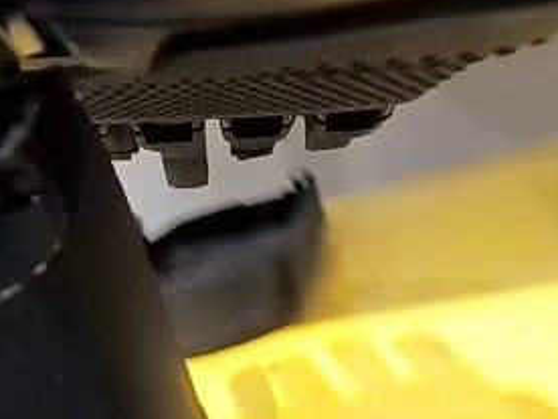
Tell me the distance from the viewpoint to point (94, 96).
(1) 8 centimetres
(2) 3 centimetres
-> (1) 8 centimetres
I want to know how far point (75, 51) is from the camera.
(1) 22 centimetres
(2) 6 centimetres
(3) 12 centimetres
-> (2) 6 centimetres
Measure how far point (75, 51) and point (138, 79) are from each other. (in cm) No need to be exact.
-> 1 centimetre
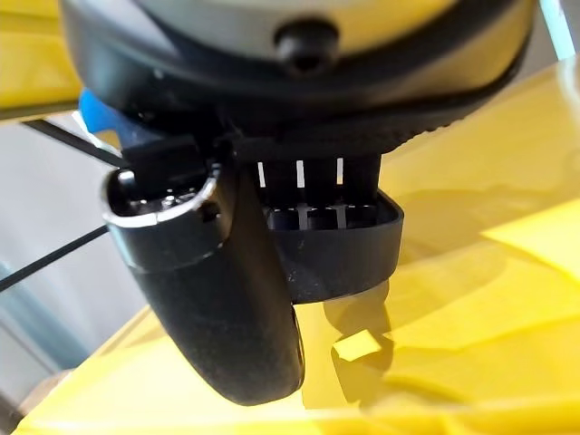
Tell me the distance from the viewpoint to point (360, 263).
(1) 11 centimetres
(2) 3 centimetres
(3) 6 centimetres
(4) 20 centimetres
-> (1) 11 centimetres
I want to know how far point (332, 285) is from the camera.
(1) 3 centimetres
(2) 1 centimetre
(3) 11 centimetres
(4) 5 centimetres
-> (3) 11 centimetres
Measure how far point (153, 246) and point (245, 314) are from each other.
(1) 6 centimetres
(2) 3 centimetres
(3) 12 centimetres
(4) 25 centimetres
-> (2) 3 centimetres
